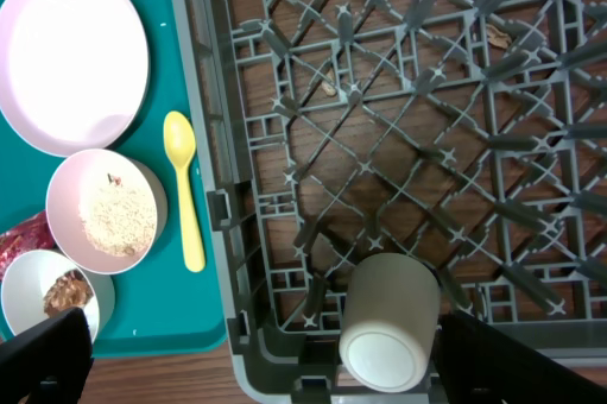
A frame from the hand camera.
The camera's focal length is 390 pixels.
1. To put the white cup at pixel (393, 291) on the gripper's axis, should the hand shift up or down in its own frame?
down
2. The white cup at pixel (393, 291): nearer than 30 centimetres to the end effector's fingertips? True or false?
true
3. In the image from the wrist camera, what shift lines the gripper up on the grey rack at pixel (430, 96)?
right 13.6 centimetres, then up 0.9 centimetres
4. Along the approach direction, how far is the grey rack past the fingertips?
24.6 centimetres
